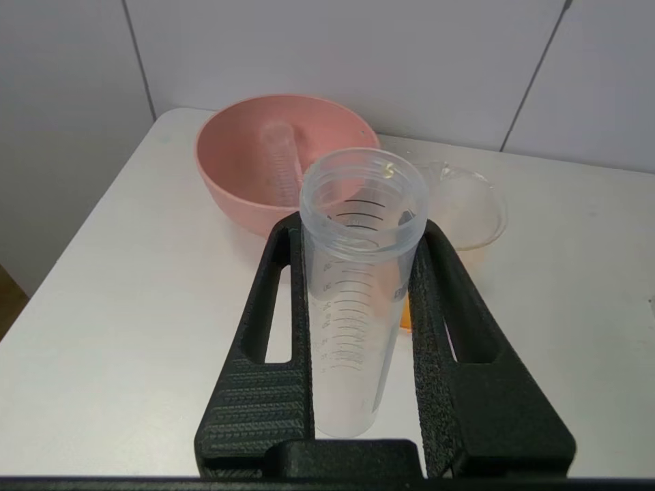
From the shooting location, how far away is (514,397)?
7.1 cm

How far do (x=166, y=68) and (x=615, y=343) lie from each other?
0.491 m

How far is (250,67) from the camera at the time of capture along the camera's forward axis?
453mm

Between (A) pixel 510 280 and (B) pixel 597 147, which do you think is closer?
(A) pixel 510 280

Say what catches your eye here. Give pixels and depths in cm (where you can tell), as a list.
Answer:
- pink bowl [238, 156]: 40.3 cm
- empty clear test tube [355, 286]

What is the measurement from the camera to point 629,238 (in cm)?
41.7

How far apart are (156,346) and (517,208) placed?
0.351 metres

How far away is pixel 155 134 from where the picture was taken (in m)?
0.474

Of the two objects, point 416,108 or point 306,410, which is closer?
point 306,410

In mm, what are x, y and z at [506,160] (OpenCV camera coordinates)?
(194, -92, 481)

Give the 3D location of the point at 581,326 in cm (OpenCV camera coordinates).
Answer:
(20.2, 6.4, 35.5)

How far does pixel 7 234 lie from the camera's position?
0.744 metres

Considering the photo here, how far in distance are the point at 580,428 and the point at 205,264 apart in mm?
307

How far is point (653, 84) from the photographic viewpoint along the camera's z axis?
1.358ft

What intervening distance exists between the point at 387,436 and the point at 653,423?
0.187 metres

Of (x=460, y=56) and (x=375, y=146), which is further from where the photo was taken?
(x=460, y=56)

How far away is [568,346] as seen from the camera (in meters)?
0.343

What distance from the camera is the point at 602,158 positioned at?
0.481 metres
